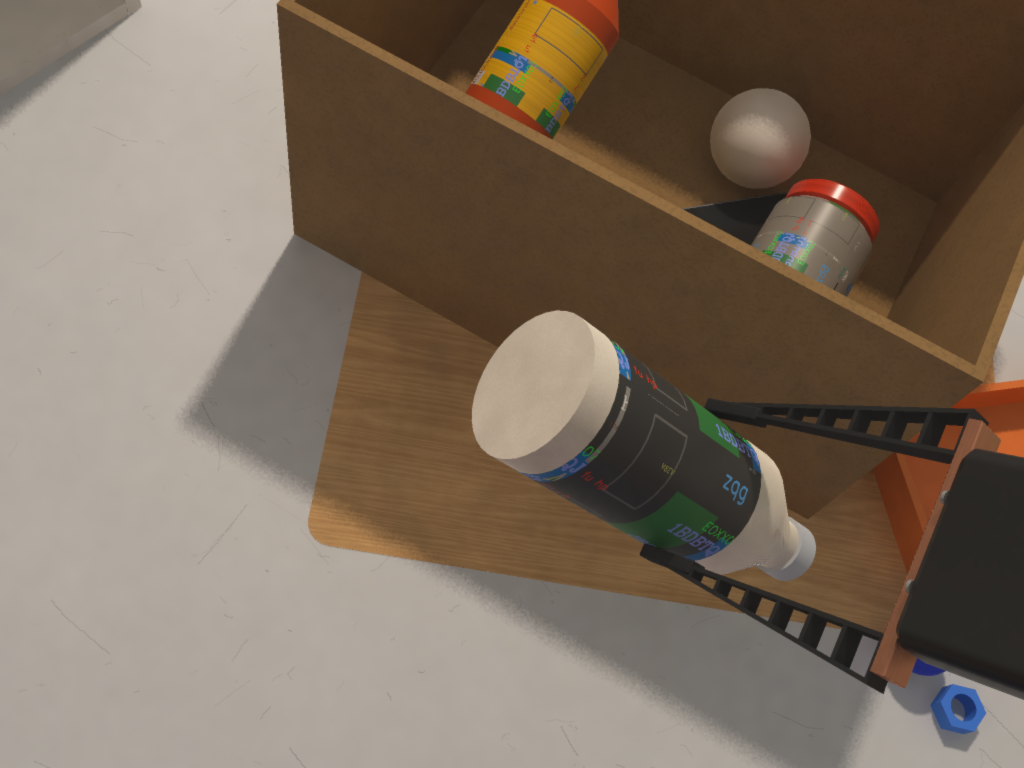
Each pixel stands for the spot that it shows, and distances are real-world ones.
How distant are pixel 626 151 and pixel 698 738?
0.425 meters

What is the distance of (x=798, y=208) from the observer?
2.368 ft

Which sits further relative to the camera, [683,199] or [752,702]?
[683,199]

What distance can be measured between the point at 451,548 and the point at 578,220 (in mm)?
226

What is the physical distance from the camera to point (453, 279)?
69.8 centimetres

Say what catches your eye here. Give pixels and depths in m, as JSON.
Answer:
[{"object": "ball", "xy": [760, 138], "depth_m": 0.766}, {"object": "nut", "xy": [968, 704], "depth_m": 0.678}]

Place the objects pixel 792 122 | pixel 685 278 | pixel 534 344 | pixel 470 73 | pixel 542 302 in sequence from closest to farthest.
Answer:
1. pixel 534 344
2. pixel 685 278
3. pixel 542 302
4. pixel 792 122
5. pixel 470 73

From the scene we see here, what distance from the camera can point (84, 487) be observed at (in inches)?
26.12

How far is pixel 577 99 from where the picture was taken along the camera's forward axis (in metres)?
0.683

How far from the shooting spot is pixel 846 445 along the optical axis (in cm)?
62.7

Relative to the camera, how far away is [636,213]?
551 millimetres

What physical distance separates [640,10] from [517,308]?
0.298m

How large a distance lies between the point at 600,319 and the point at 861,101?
308mm

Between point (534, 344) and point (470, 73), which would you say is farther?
point (470, 73)

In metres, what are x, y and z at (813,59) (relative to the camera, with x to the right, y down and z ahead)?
(0.220, -0.237, 0.794)

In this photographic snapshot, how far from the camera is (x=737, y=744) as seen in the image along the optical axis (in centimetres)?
65.5

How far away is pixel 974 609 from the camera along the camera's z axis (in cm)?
35.4

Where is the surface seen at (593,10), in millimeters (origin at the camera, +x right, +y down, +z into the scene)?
(49, -226, 657)
